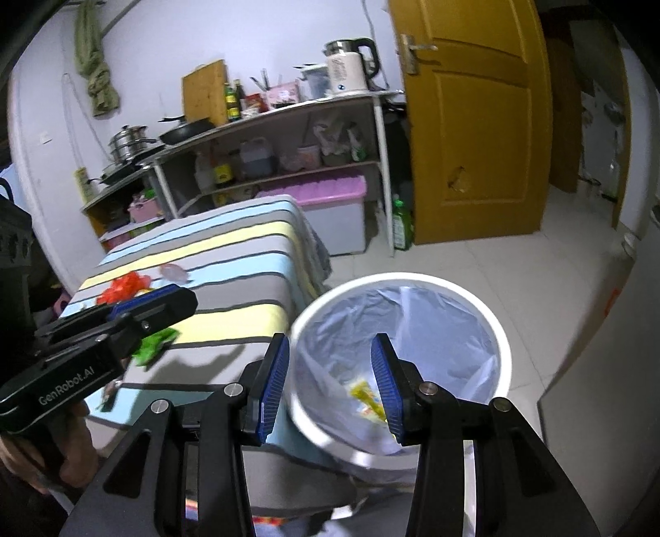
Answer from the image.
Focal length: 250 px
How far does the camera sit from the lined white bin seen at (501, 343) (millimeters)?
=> 211 millimeters.
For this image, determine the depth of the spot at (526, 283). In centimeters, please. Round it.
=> 86 centimeters.
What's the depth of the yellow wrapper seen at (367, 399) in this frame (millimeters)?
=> 374 millimeters.
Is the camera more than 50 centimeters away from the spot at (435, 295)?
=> No.
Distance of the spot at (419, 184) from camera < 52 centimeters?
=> No.
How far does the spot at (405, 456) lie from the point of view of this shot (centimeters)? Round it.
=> 16 centimeters.
